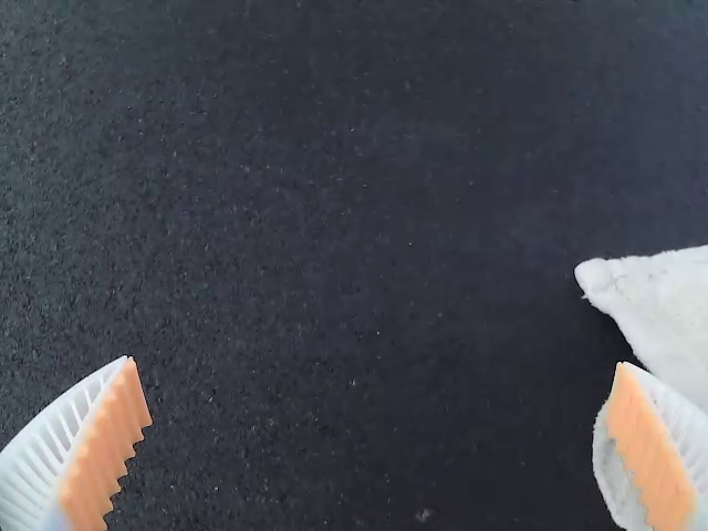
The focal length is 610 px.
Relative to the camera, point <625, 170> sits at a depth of 24.0 centimeters.
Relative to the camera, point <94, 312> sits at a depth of 17.7 centimeters.
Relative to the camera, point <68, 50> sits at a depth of 20.9 centimeters.
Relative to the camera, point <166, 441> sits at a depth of 16.9 centimeters.
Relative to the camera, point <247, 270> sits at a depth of 19.3 centimeters.
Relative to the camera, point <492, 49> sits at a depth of 24.9 centimeters.
